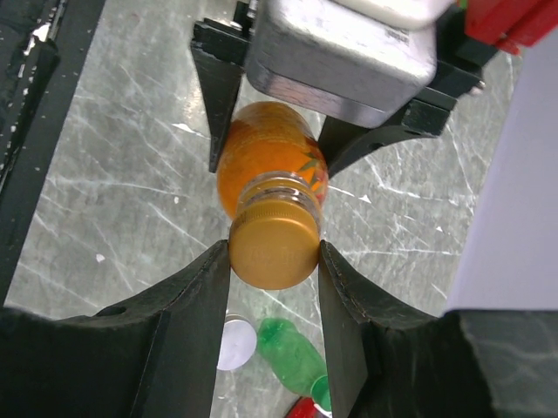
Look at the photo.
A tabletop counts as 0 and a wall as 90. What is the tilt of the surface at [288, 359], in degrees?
~83°

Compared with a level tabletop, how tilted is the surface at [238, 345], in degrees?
~1°

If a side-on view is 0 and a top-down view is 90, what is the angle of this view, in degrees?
~62°

